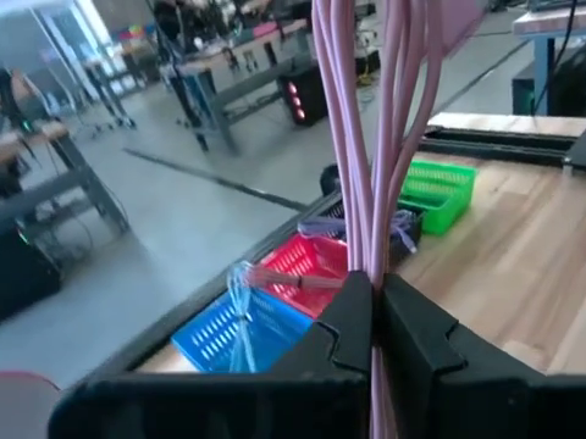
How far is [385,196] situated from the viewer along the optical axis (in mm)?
94

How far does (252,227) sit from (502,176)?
87.15 inches

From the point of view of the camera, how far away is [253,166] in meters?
3.68

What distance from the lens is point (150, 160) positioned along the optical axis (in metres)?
4.58

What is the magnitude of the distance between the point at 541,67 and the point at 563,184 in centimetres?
133.3

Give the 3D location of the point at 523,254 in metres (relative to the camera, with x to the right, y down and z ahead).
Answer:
(0.294, 0.045, 0.475)

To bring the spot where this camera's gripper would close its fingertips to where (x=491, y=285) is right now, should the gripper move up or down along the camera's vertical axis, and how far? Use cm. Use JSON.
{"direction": "down", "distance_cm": 6.1}

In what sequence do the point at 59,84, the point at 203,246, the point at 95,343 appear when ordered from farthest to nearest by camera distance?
1. the point at 59,84
2. the point at 203,246
3. the point at 95,343

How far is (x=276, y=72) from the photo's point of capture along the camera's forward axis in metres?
4.13

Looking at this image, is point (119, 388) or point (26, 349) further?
point (26, 349)

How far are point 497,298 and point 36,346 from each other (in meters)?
2.58

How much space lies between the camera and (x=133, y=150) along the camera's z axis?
4.91 m

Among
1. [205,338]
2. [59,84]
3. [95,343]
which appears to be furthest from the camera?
[59,84]

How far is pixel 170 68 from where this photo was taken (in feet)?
12.51

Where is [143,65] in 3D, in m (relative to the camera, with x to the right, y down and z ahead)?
(-1.809, -1.886, 5.034)

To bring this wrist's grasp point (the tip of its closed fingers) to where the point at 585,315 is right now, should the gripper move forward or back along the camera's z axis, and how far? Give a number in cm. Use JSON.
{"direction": "forward", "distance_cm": 26.9}

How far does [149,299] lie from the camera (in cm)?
238.5

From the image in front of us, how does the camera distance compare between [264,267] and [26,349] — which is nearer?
[264,267]

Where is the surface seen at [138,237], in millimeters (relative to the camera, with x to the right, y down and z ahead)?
(-1157, 136, 3122)

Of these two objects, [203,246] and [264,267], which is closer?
[264,267]

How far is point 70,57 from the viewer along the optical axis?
15.355ft

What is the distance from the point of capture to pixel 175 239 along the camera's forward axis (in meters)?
2.92

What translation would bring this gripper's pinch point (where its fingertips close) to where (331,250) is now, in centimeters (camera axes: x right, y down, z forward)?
(3.4, 2.4, 45.1)

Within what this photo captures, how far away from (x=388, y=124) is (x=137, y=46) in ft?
18.29

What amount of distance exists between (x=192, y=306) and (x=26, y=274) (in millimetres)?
2580

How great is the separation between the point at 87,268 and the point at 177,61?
2.02 m

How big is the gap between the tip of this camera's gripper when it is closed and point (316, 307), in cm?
40.5
